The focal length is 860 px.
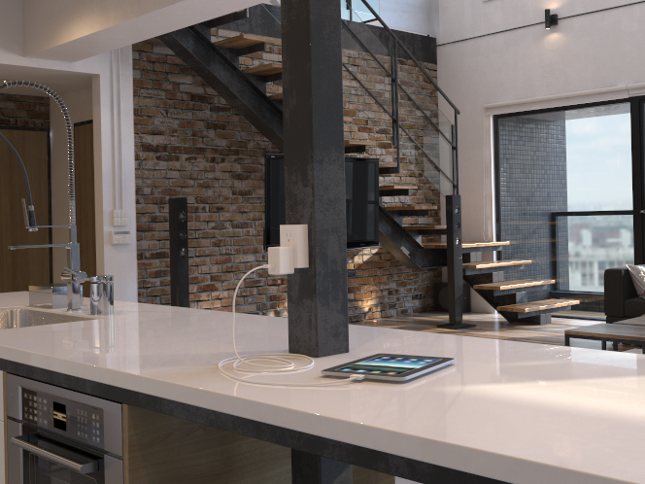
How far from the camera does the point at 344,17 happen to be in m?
7.00

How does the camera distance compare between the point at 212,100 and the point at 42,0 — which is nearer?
the point at 42,0

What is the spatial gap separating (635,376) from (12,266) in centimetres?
725

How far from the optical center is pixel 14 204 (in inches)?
315

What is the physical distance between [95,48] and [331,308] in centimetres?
456

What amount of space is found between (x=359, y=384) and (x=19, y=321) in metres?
2.16

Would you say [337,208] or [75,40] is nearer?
[337,208]

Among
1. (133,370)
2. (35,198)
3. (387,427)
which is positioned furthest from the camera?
(35,198)

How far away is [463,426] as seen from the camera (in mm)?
1250

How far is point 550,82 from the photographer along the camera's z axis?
322 inches

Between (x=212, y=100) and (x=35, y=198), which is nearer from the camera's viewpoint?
(x=212, y=100)

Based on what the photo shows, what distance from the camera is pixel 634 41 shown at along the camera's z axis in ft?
24.6

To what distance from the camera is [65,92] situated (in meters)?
7.95

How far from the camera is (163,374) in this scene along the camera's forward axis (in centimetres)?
177

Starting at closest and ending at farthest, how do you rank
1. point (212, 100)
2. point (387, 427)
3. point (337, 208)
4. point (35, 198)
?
point (387, 427)
point (337, 208)
point (212, 100)
point (35, 198)

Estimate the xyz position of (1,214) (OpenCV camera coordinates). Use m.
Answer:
(-2.88, -0.25, 7.92)

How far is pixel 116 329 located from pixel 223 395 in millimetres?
1070

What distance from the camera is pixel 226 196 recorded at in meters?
7.42

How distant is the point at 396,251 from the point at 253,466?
6.18 meters

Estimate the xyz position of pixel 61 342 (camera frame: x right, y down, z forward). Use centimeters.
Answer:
(-68, 26, 230)

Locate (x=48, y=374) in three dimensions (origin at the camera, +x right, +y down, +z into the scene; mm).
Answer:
(-654, 316, 2108)

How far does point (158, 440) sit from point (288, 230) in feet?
1.73

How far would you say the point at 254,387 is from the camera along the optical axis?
5.25 feet
